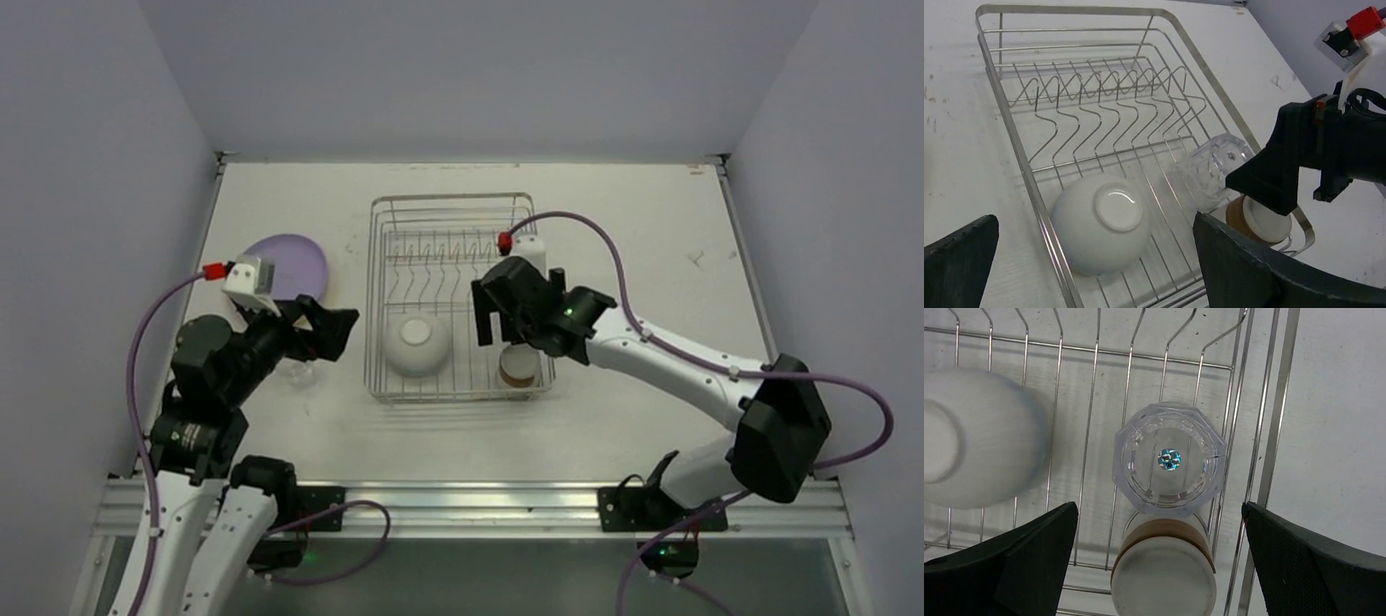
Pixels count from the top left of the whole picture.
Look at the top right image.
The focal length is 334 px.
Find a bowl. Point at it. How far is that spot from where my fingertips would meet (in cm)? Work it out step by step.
Where the fingertips would meet: at (1100, 213), depth ≈ 14.8 cm
Bowl: at (1096, 223), depth ≈ 33.1 cm
Forward = object depth − fingertip depth = 33.1 − 14.8 = 18.3 cm
Right of the fingertips ≈ -1.4 cm
Down from the fingertips ≈ 4.1 cm
Total distance = √(forward² + right² + down²) = √(18.3² + (-1.4)² + 4.1²) = 18.8 cm
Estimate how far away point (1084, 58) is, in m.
0.566
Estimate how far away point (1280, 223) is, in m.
0.387
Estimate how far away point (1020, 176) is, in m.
0.419
